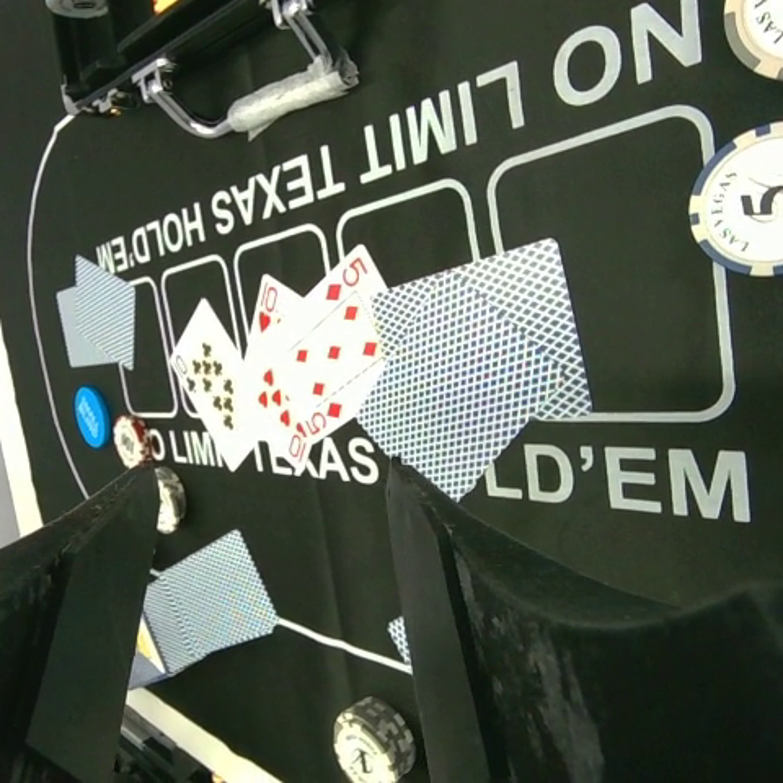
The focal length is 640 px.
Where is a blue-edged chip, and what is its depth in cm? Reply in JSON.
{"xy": [752, 204], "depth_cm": 17.2}
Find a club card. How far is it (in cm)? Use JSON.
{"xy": [204, 359], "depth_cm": 38.8}
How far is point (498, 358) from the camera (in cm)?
24.2
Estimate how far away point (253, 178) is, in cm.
32.4
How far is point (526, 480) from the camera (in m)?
0.244
